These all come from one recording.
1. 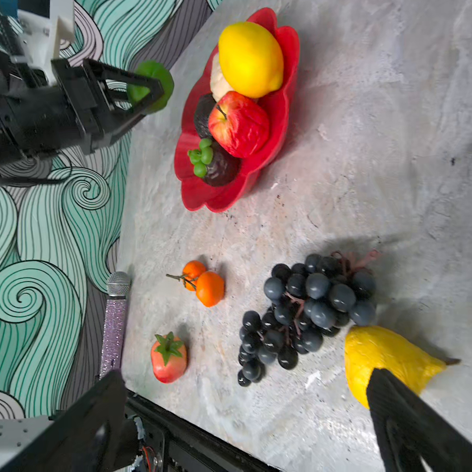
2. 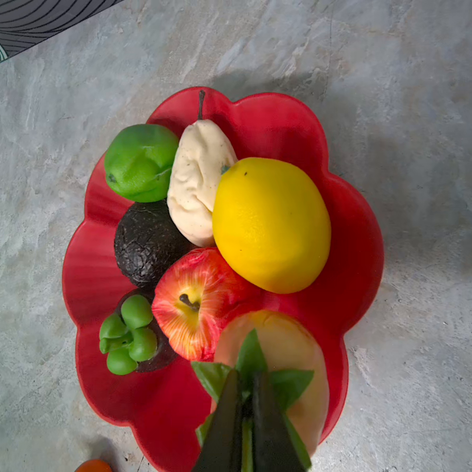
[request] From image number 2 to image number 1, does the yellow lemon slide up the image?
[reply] yes
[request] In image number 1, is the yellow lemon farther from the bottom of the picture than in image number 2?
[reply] yes
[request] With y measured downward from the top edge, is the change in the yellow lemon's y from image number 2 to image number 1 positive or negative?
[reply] negative
